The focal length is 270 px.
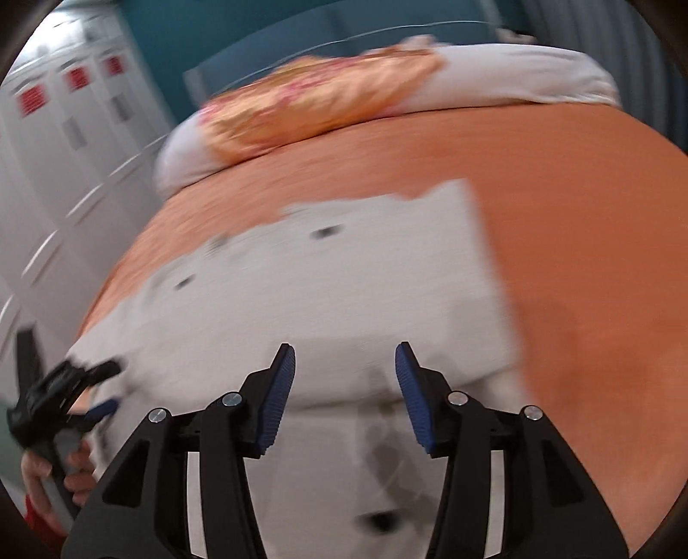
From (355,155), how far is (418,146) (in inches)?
4.62

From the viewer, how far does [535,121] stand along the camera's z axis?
1.214 ft

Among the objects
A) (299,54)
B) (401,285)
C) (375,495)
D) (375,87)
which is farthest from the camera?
(299,54)

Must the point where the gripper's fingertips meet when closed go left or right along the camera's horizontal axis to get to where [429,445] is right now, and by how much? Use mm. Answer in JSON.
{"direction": "right", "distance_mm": 24}

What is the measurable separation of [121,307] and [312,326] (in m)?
0.412

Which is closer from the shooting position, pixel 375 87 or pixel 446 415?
pixel 446 415

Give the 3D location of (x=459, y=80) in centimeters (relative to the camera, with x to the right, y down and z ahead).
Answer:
(26.8, -46.3, 43.9)

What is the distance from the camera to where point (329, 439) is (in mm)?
136

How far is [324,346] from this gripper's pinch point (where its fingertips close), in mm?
57

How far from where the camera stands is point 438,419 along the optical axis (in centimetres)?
7.0

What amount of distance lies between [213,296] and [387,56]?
25.77 inches

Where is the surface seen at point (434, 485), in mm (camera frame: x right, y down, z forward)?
(47, 106, 100)

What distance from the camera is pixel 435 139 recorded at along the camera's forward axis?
0.402 meters

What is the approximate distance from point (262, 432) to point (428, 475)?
0.316 feet

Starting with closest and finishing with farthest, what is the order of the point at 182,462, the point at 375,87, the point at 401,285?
the point at 182,462 → the point at 401,285 → the point at 375,87

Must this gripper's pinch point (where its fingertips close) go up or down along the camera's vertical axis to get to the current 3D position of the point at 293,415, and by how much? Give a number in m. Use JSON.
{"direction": "down", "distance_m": 0.052}

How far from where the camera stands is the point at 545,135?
32.2cm

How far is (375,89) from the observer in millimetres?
502

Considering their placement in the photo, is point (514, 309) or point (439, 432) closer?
point (439, 432)

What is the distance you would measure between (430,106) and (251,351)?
63.1 cm

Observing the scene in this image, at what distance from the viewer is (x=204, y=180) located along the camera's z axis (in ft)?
2.642

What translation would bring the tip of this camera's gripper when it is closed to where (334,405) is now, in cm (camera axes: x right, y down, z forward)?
(-0.7, 4.1, 2.1)

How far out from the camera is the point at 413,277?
0.195 m

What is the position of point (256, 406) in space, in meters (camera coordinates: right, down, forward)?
(-0.028, 0.041, 0.075)

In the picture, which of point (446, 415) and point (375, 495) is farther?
point (375, 495)

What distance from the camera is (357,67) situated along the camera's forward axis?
0.494 metres

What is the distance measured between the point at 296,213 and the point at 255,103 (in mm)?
518
